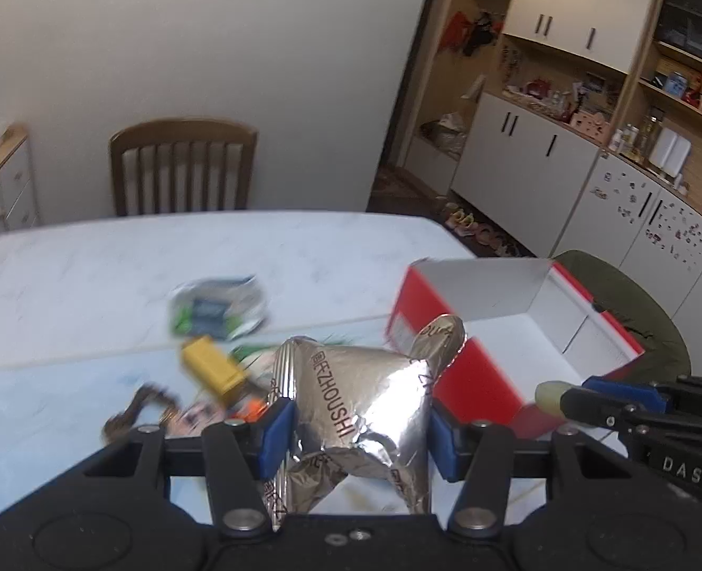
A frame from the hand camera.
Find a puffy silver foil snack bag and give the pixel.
[365, 403]
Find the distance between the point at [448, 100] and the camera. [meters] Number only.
2.956
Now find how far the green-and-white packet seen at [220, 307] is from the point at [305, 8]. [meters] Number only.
1.097
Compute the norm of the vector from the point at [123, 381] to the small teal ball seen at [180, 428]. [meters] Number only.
Not in view.
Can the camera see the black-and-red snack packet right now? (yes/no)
No.
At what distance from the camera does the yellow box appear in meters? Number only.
0.356
